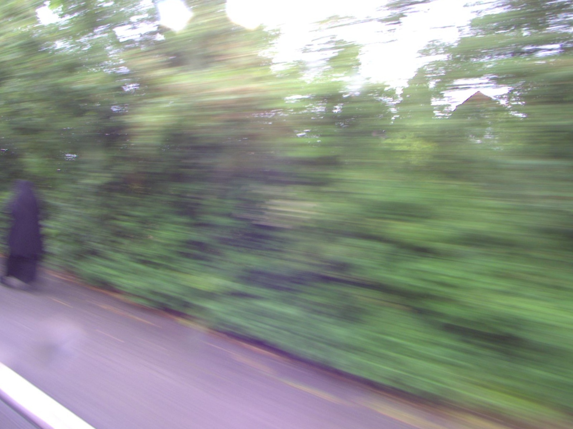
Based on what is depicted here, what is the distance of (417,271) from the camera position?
3268mm

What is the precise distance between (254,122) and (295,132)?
0.37m

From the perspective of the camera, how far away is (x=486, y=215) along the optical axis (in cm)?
335

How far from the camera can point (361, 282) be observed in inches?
153

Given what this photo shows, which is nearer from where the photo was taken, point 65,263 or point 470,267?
point 470,267

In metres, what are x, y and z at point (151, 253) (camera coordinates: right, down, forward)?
(-1.87, 0.52, 4.77)

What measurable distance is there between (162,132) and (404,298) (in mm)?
3094

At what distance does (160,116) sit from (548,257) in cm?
413

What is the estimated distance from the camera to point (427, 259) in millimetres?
3609

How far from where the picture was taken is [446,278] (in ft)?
11.0

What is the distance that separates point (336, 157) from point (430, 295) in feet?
6.13

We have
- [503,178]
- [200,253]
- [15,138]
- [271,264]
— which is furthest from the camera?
[15,138]

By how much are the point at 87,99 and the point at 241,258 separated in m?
3.27

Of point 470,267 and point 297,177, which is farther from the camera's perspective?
point 297,177

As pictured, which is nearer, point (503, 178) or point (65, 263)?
point (503, 178)

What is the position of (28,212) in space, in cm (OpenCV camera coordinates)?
(-370, -3, 485)

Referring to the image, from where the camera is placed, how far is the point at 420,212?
3.58 metres

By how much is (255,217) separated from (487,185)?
2317mm

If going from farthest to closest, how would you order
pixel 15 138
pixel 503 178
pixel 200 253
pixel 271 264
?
pixel 15 138, pixel 200 253, pixel 271 264, pixel 503 178

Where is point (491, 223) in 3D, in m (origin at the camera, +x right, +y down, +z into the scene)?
(1.87, 0.08, 3.36)

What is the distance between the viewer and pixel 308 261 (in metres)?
3.46

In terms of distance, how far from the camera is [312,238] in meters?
3.80

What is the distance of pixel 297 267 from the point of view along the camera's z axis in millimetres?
3817
